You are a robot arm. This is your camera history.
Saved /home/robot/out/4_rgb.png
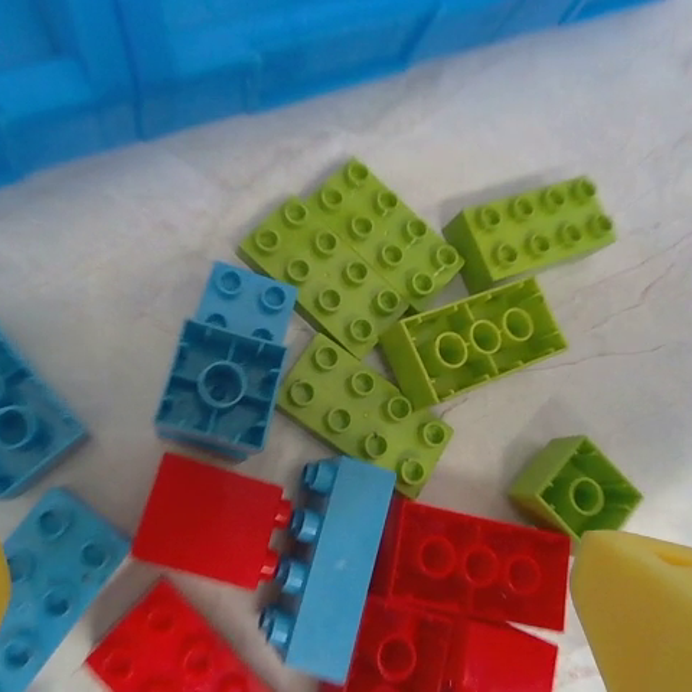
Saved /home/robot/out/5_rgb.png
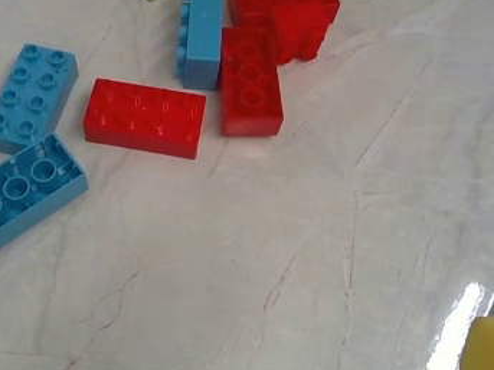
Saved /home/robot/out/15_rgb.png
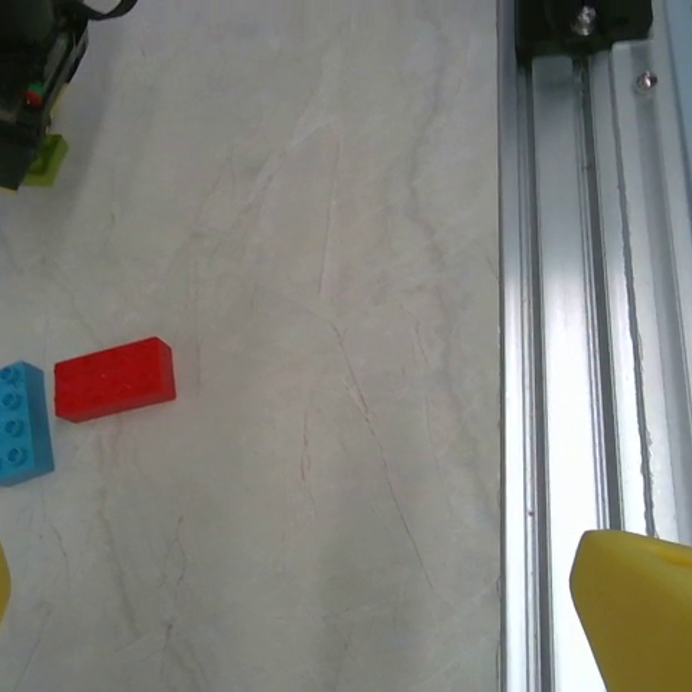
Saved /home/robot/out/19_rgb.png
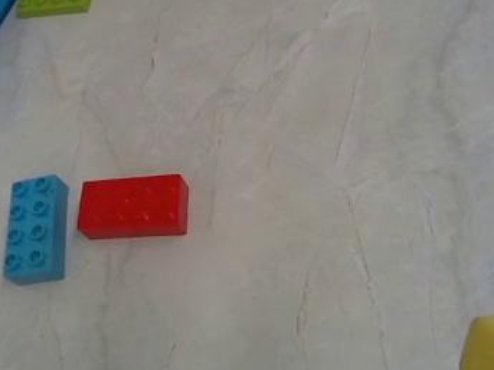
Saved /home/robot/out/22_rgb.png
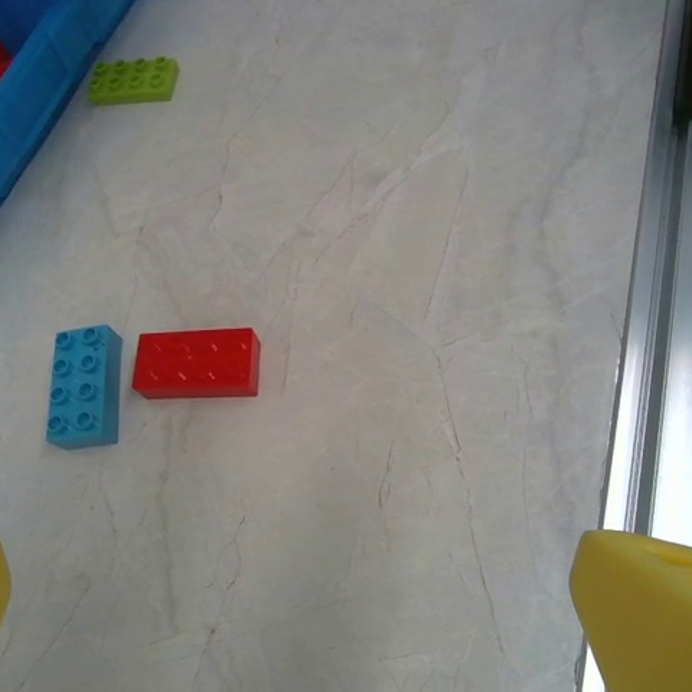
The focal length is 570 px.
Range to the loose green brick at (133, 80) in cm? 40.3 centimeters
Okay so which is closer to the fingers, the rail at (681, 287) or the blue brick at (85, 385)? The blue brick
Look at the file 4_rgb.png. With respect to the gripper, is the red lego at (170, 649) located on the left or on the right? Left
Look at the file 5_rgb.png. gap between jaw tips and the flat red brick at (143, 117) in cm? 22.2 centimeters
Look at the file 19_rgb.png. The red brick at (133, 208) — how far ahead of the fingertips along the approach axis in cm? 21.3 centimeters
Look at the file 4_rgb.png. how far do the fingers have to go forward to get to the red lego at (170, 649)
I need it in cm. 4.4 centimeters
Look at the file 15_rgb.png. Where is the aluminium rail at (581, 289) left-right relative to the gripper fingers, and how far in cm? Right 14.8 centimeters
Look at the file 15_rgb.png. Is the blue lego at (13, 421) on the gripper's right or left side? Left
